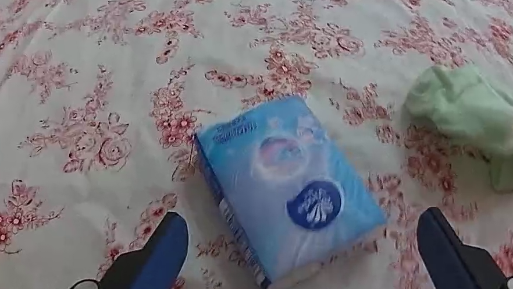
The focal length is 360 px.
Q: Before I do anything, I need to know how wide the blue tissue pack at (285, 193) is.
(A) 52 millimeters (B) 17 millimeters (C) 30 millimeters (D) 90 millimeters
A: A
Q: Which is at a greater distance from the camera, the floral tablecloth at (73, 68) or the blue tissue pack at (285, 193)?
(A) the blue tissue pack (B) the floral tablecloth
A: B
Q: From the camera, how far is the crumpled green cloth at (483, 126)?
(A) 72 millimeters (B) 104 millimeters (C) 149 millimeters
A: C
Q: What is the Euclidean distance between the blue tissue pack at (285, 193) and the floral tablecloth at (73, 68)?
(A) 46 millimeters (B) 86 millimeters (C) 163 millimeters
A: C
